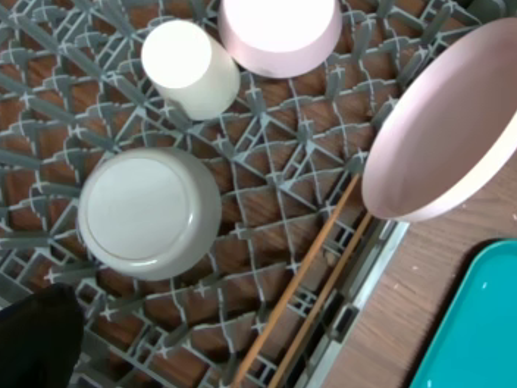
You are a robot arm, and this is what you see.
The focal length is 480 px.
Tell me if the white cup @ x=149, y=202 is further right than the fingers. no
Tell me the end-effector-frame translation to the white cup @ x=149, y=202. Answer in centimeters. left: 12.8 cm; down: 13.6 cm; forward: 24.7 cm
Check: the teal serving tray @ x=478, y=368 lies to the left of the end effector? no
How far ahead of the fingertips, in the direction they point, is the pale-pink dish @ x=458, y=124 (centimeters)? 28.5 cm
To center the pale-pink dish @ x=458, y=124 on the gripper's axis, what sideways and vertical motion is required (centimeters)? right: 12.0 cm; down: 8.5 cm
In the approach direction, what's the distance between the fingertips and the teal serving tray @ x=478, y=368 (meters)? 0.242 m
